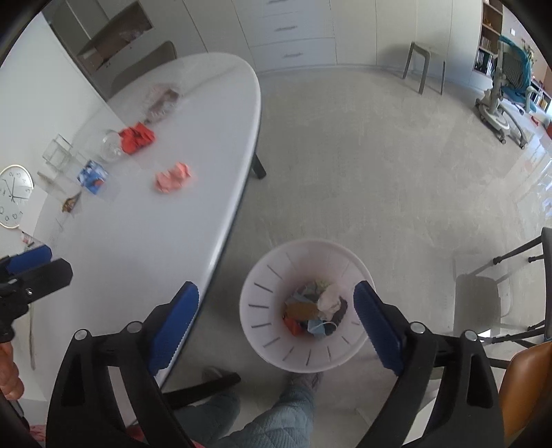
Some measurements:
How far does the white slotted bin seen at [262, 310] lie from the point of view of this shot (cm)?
Roughly 44.8 centimetres from the viewpoint.
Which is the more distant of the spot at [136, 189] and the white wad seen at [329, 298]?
That's the white wad seen at [329, 298].
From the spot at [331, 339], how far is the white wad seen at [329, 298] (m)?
Straight line: 0.111 metres.
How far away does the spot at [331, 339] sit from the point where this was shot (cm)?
Estimated at 44.2 centimetres.
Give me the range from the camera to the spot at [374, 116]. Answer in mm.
Depth: 1189 millimetres.
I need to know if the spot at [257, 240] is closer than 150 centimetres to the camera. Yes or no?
yes
